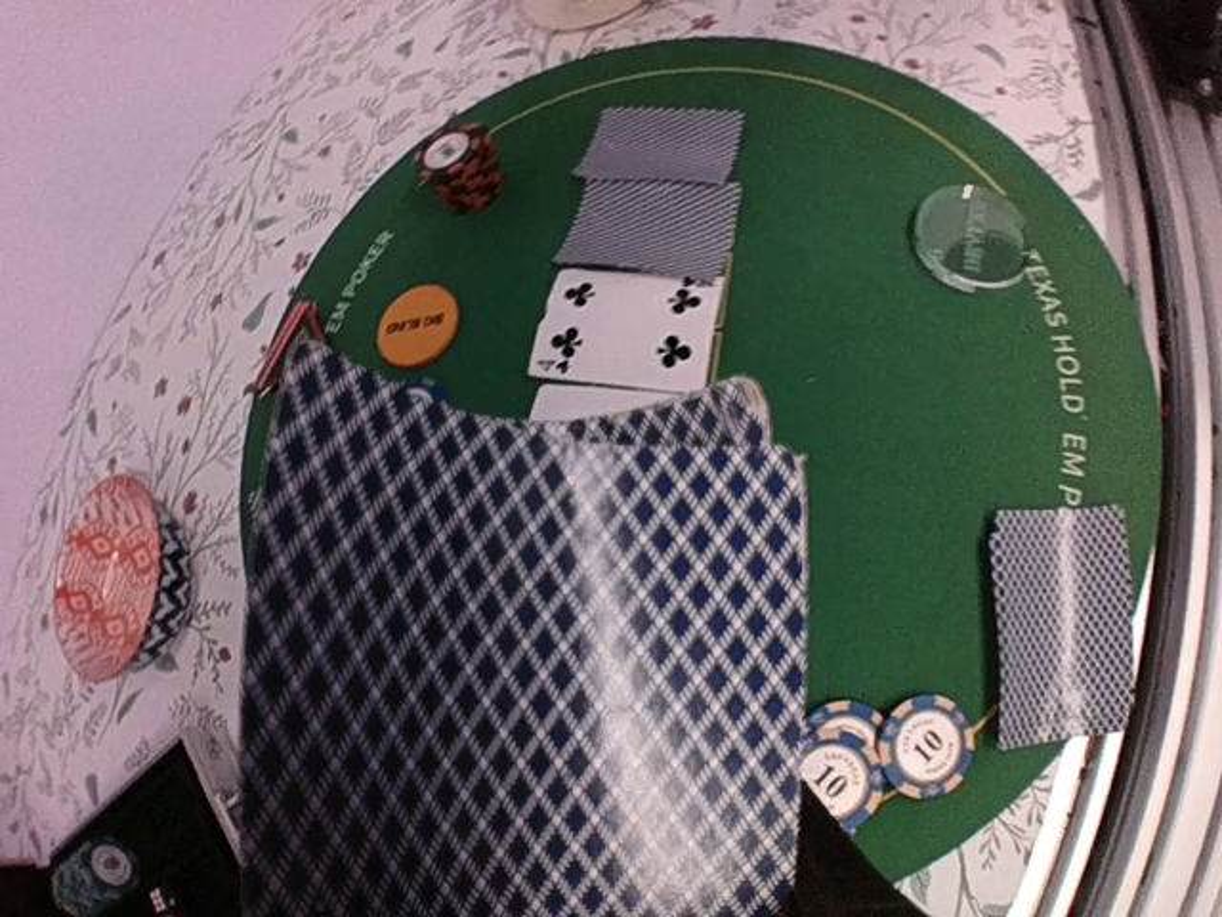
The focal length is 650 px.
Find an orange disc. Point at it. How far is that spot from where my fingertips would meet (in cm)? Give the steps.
Where the fingertips would meet: pixel (608, 778), depth ≈ 9.4 cm
Orange disc: pixel (417, 329), depth ≈ 33.0 cm
Forward = object depth − fingertip depth = 33.0 − 9.4 = 23.6 cm
Right of the fingertips ≈ -10.0 cm
Down from the fingertips ≈ -11.5 cm
Total distance = √(forward² + right² + down²) = √(23.6² + (-10.0)² + (-11.5)²) = 28.1 cm
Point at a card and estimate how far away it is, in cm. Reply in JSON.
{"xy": [621, 329], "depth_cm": 29.9}
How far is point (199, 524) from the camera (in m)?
0.339
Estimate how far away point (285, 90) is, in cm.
48.4
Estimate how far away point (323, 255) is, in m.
0.380
